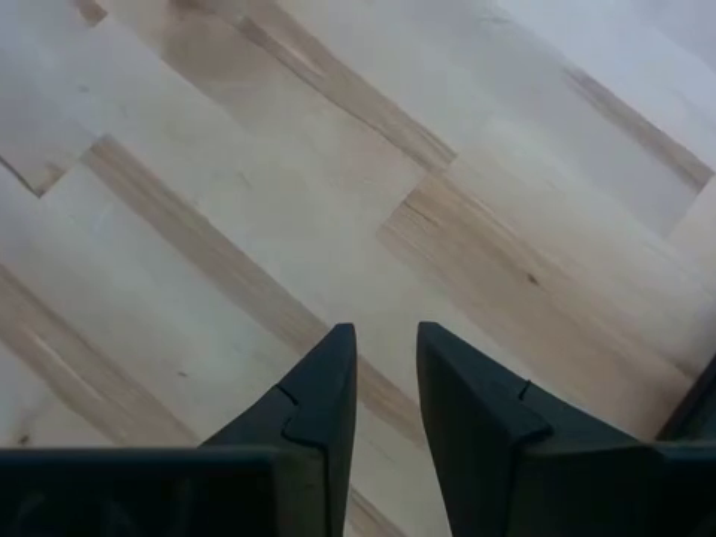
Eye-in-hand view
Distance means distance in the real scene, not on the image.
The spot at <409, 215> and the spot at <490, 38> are 10.1 cm apart.
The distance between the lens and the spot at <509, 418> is 6.7 cm.
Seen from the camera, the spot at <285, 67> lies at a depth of 23.6 cm.
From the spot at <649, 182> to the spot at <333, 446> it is 23.0 cm.
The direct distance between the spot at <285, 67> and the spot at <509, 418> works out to 21.4 cm.
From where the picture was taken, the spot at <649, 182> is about 23.2 cm away.
